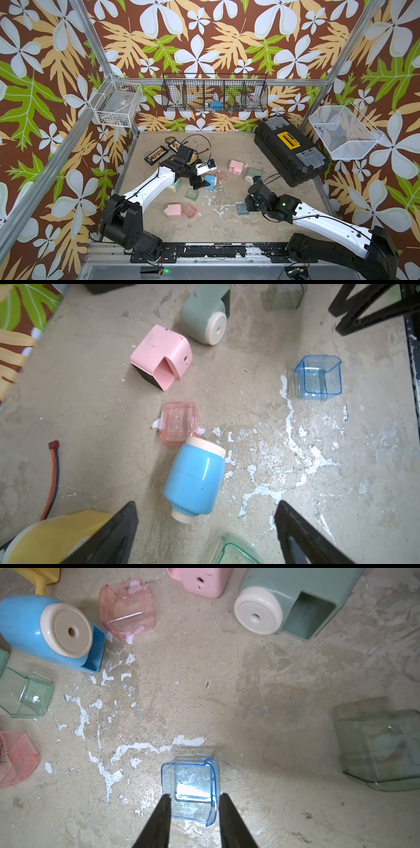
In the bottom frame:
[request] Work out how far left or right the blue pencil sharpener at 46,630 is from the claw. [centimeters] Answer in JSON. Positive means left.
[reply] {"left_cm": 13.7}
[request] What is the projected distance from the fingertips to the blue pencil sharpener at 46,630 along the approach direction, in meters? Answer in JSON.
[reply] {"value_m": 0.101}
